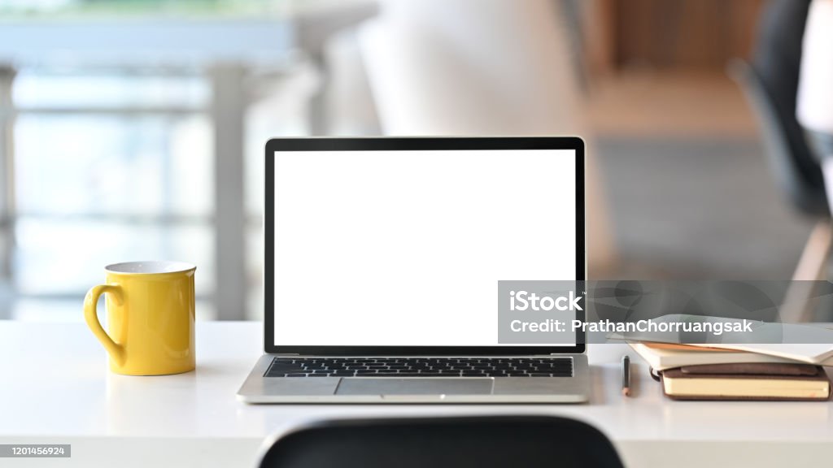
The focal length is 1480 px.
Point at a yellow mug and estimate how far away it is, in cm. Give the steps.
Pixel: (146, 318)
Edges: (139, 262), (154, 374)
Apparent size = sqrt((154 - 139)**2 + (374 - 262)**2) = 113 px
Real size ~ 10.6 cm
Depth = focal length * real size / apparent size = 1480 * 10.6 / 113 = 138.8 cm
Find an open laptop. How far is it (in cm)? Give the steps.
Pixel: (415, 270)
Edges: (265, 305), (582, 230)
Apparent size = sqrt((582 - 265)**2 + (305 - 230)**2) = 326 px
Real size ~ 31.0 cm
Depth = focal length * real size / apparent size = 1480 * 31.0 / 326 = 140.7 cm
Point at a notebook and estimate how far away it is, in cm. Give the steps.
Pixel: (695, 357)
Edges: (628, 343), (793, 361)
Apparent size = sqrt((793 - 628)**2 + (361 - 343)**2) = 166 px
Real size ~ 14.7 cm
Depth = focal length * real size / apparent size = 1480 * 14.7 / 166 = 131.1 cm
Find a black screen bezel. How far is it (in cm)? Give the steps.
Pixel: (418, 146)
Edges: (266, 254), (583, 214)
Apparent size = sqrt((583 - 266)**2 + (254 - 214)**2) = 320 px
Real size ~ 30.4 cm
Depth = focal length * real size / apparent size = 1480 * 30.4 / 320 = 140.6 cm
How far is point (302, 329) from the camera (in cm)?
141.3
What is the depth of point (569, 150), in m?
1.41
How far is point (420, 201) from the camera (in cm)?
142.0
